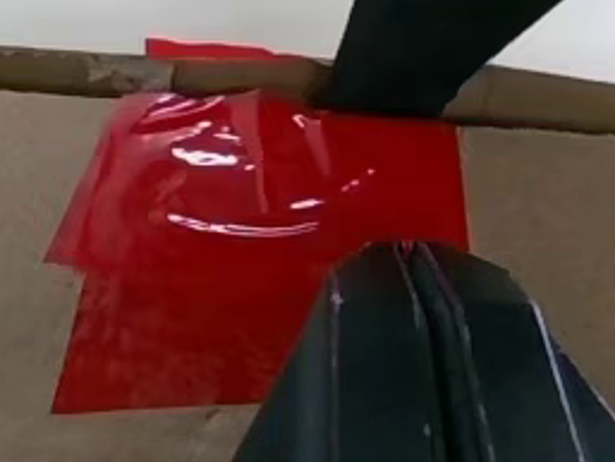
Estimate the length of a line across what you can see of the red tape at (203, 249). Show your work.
Real span ≈ 4.9 cm
Opposite edges: (46, 257), (467, 236)
Span in pixels = sqrt((467 - 46)^2 + (257 - 236)^2) = 422 px
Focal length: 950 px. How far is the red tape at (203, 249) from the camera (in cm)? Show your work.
Distance = focal length * real span / span in pixels = 950 * 4.9 / 422 = 11.0 cm
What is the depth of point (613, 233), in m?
0.112
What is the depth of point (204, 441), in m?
0.091
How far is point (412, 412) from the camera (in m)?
0.064
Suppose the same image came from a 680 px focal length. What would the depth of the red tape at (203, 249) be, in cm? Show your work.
Distance = focal length * real span / span in pixels = 680 * 4.9 / 422 = 7.9 cm
